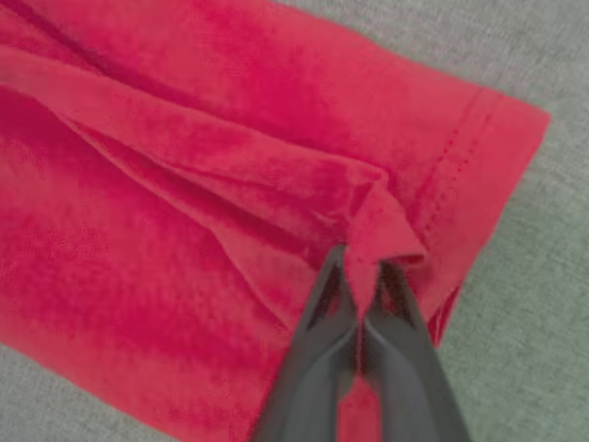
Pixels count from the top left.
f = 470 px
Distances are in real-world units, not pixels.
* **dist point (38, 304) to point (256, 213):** 7 cm
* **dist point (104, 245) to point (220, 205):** 4 cm
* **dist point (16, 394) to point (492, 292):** 16 cm
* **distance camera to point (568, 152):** 11 cm
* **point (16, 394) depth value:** 17 cm
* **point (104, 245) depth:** 14 cm
